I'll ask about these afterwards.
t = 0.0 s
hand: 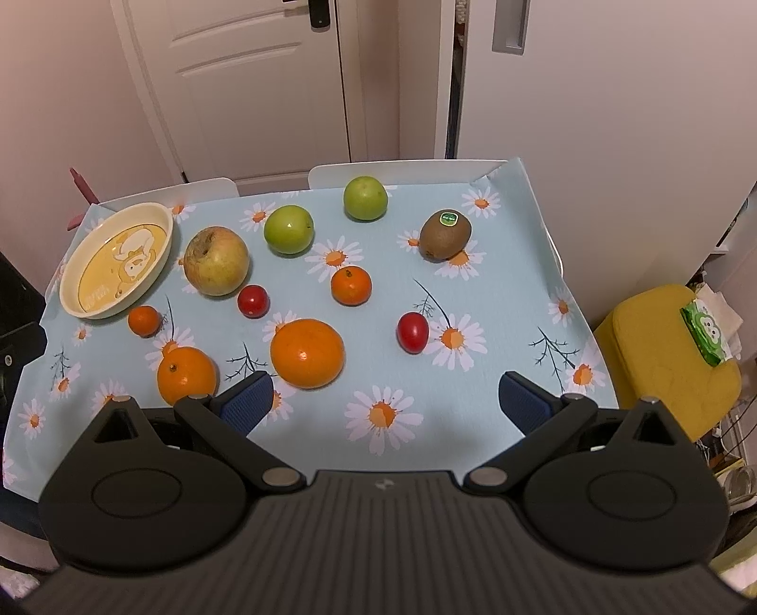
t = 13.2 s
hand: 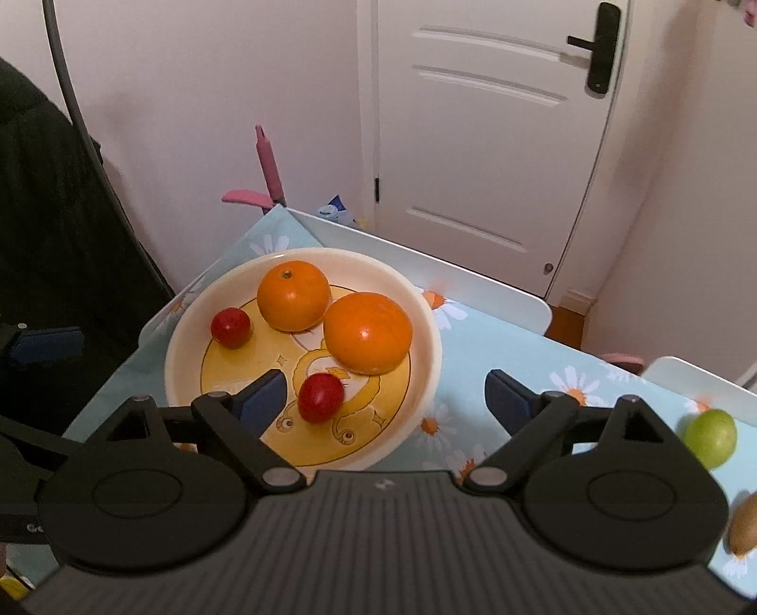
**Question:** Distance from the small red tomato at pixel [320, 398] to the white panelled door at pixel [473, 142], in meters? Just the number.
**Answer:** 1.066

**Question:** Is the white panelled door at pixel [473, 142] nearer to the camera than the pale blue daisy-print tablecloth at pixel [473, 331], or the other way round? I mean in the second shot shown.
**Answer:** pale blue daisy-print tablecloth

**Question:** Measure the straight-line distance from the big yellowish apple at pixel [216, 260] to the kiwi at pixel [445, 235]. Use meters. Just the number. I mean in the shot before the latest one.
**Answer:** 0.233

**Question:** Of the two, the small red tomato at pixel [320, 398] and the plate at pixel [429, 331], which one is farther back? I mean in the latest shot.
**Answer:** plate

